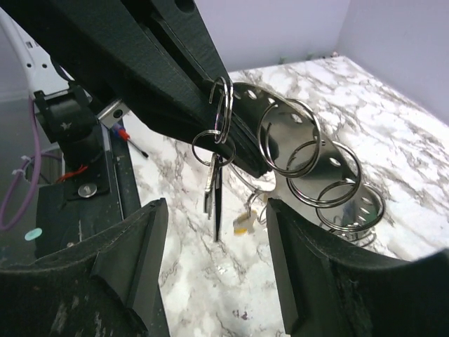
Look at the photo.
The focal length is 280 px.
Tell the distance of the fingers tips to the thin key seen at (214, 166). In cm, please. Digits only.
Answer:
2.5
